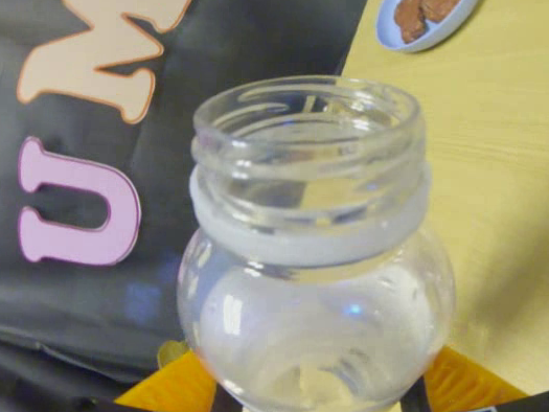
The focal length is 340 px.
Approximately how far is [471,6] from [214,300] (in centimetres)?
37.9

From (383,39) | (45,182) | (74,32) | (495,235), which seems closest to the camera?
(495,235)

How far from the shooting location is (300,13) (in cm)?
60.2

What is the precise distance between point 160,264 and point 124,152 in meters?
0.28

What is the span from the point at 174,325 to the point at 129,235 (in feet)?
0.89

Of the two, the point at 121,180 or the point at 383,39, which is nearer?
the point at 383,39

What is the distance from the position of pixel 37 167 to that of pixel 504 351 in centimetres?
82.5

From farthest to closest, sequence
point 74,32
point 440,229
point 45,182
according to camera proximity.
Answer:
point 45,182, point 74,32, point 440,229

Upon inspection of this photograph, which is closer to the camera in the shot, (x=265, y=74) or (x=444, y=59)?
(x=444, y=59)

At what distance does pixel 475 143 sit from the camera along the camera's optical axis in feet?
0.85

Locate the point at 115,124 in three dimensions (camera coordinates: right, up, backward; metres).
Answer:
(-0.325, 0.182, -0.621)

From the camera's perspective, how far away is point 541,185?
19.0cm

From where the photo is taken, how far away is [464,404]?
2.81 inches

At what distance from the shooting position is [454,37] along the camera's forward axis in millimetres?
300

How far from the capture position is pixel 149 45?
22.79 inches

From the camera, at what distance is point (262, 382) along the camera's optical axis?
74 mm

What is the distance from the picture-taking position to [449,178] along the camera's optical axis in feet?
0.93

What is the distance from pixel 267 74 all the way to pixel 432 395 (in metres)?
0.67

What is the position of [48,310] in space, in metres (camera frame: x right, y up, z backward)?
(-0.585, -0.297, -0.693)

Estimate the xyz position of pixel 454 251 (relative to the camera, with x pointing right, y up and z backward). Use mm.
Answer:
(151, -46, -260)

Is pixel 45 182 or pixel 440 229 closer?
pixel 440 229

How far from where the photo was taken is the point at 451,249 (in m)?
0.26

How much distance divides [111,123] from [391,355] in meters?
0.69
